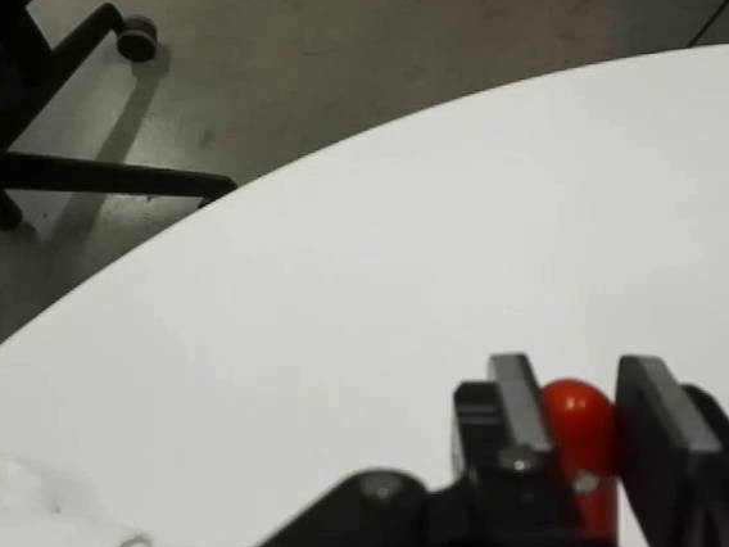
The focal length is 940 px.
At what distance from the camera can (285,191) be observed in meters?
0.42

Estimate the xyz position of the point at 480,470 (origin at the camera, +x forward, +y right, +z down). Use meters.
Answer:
(0.126, 0.016, 0.027)

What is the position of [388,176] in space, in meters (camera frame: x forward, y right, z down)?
(0.410, 0.010, -0.042)

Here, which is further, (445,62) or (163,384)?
(445,62)

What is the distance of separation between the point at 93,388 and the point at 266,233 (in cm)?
9.6

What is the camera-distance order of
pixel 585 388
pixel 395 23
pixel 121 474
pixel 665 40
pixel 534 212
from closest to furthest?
pixel 585 388
pixel 121 474
pixel 534 212
pixel 665 40
pixel 395 23

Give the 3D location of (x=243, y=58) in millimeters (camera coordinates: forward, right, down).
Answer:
(1532, -193, -343)

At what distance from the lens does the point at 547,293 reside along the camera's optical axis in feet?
1.20

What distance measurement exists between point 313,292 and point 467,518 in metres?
0.27

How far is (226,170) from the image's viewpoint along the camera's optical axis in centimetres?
142.2

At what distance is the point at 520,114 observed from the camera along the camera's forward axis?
1.354 ft

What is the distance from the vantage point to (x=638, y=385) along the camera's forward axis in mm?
158

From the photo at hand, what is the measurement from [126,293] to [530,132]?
18.6 cm

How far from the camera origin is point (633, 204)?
0.38 meters

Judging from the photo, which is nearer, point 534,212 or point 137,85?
point 534,212

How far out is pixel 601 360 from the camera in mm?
346

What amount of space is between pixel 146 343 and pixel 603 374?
18.4 cm

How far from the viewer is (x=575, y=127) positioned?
1.324 ft

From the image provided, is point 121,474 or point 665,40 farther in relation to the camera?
point 665,40

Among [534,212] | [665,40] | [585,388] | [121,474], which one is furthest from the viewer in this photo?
[665,40]

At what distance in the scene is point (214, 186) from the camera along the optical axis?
50.25 inches

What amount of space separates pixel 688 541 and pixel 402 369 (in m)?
0.23

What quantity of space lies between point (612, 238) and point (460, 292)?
64 mm
